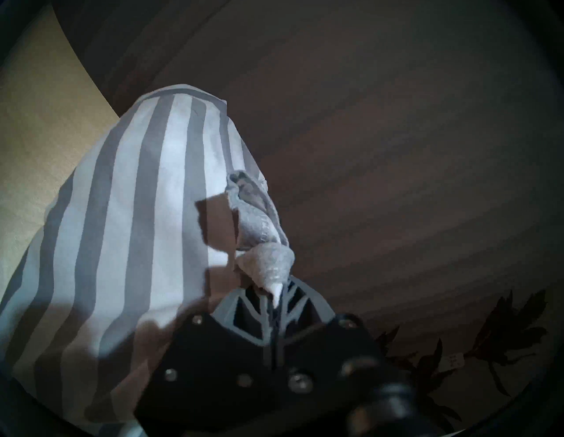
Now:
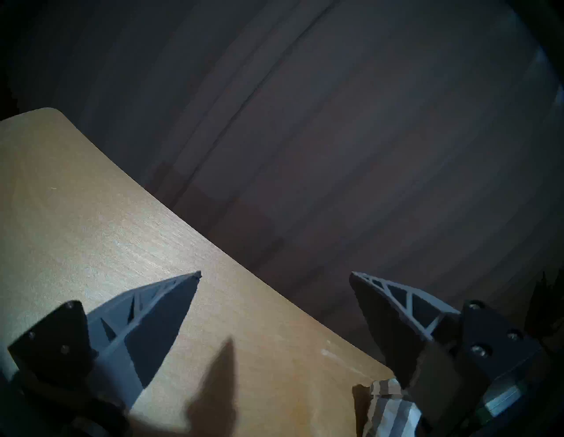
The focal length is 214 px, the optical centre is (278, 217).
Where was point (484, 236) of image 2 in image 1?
[450, 219]
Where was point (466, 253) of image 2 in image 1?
[426, 231]
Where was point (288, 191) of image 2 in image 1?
[248, 108]
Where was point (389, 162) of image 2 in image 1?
[362, 98]
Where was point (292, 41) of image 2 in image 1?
out of view
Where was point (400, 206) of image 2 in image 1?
[364, 155]
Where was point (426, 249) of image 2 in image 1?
[382, 212]
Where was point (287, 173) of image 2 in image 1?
[250, 86]
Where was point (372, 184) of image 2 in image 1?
[338, 121]
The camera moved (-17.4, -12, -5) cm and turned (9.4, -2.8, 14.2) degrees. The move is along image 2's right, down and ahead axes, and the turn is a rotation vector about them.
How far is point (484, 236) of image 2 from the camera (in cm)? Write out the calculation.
Same point in image 1: (450, 219)
Lens distortion: too large to triangulate
Depth by eye ≈ 73.9 cm
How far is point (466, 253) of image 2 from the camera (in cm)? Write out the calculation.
Same point in image 1: (426, 231)
Lens distortion: too large to triangulate
Depth by eye ≈ 78.2 cm
